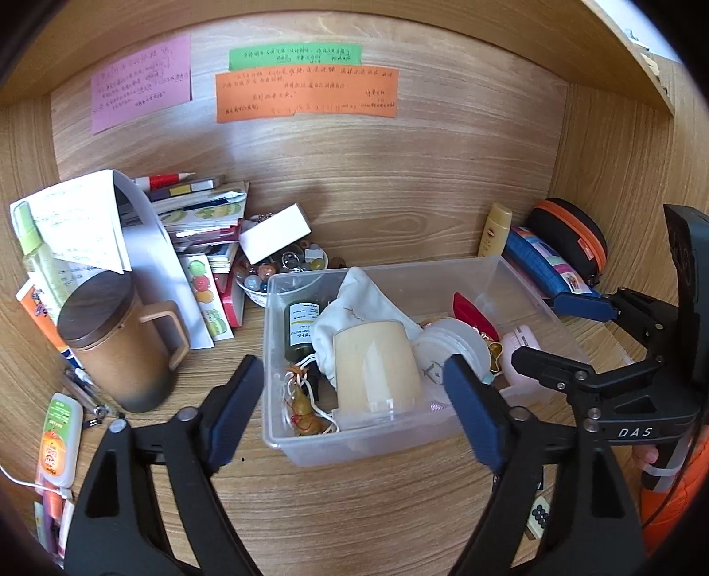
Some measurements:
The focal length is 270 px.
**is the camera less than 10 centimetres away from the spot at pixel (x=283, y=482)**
no

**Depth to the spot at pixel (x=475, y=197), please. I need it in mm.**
It's 376 millimetres away.

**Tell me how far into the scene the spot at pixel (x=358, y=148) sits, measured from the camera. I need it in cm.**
Its depth is about 29.8 centimetres.

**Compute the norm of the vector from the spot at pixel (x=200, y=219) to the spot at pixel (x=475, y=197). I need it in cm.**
About 37.1 centimetres apart.

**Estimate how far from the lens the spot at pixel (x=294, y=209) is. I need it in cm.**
Maybe 25.7 centimetres.

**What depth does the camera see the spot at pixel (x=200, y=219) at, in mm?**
204 millimetres or so.

